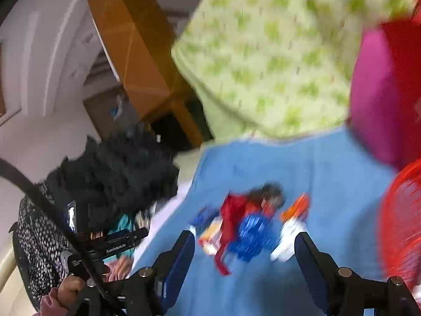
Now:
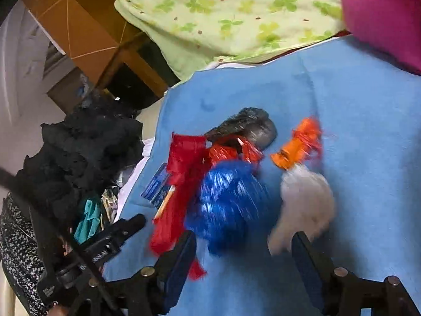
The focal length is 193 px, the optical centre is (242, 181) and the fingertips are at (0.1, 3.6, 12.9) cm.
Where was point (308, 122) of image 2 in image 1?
[303, 197]
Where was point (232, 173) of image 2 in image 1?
[258, 218]
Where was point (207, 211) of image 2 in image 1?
[242, 236]
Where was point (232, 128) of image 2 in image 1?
[259, 194]
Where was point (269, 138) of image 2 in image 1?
[280, 203]
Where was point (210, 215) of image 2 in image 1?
[243, 239]
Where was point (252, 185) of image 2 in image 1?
[267, 227]
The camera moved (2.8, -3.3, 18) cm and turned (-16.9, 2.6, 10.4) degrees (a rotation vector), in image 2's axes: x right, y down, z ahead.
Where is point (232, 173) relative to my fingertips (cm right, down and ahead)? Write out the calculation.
Match in image 1: (258, 218)
Lens distortion: too large to triangulate
Estimated depth ≈ 19.3 cm
Right of the camera = (x - centre x) * depth / focal length = (232 - 242) * 19.3 / 193 = -1.0 cm
Down from the camera = (y - centre y) * depth / focal length = (173 - 181) * 19.3 / 193 = -0.8 cm
Offset = (right, down, depth) - fingertips = (-1.0, -0.8, 19.3) - (0.1, 3.6, 12.9) = (-1.1, -4.4, 6.4) cm
Between the fingers? no
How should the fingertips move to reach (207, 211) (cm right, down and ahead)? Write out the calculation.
Match in image 1: (242, 236)
Lens distortion: small
Corrected for the turn = (242, 236) rotated by (16.9, -2.6, -10.4) degrees = (238, 178)
Parallax in y = 178 - 211 = -33 px
Pixels from centre = 178 - 181 = -3 px
Depth = (focal length * move down - pixels from centre * move ahead) / parallax = (193 * (-3.3) - (-3) * 18) / (-33) = (-636.9 - (-54)) / (-33) = -582.9 / (-33) = 17.7 cm
Right of the camera = (x - centre x) * depth / focal length = (207 - 242) * 17.7 / 193 = -3.2 cm
Down from the camera = (y - centre y) * depth / focal length = (211 - 181) * 17.7 / 193 = 2.8 cm
Offset = (right, down, depth) - fingertips = (-3.2, 2.8, 17.7) - (0.1, 3.6, 12.9) = (-3.3, -0.8, 4.8) cm
Between the fingers? no
